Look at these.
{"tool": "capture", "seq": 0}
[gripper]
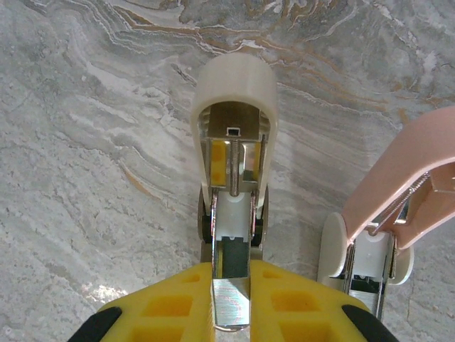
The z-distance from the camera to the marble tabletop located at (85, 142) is 13.5 cm.
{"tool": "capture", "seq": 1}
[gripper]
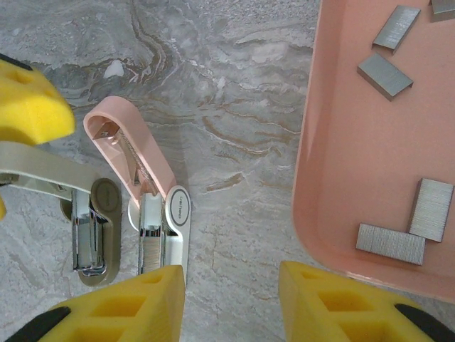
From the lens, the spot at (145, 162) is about 13.5 cm away.
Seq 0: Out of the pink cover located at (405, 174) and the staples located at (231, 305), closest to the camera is the pink cover.
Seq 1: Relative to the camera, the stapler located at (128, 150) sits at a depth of 14.2 cm.
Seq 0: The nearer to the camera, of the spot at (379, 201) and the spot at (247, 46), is the spot at (379, 201).
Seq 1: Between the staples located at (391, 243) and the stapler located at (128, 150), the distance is 13.3 cm.
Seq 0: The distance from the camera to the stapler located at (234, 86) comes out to 6.4 cm.
